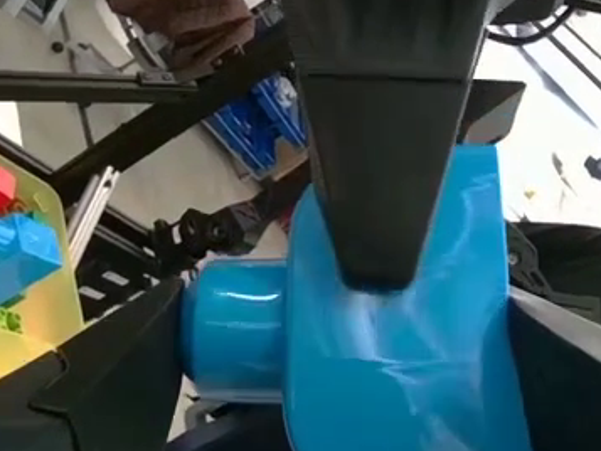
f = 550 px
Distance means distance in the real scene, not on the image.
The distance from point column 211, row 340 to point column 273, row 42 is fifty centimetres.
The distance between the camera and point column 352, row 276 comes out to nine centimetres.
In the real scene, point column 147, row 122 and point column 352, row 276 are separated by fifty-two centimetres, point to point.
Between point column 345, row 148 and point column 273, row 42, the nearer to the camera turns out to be point column 345, row 148.
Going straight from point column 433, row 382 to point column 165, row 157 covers three hundred ninety-three centimetres.
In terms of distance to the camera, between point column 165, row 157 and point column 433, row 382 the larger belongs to point column 165, row 157.
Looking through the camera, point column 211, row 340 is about nine centimetres away.
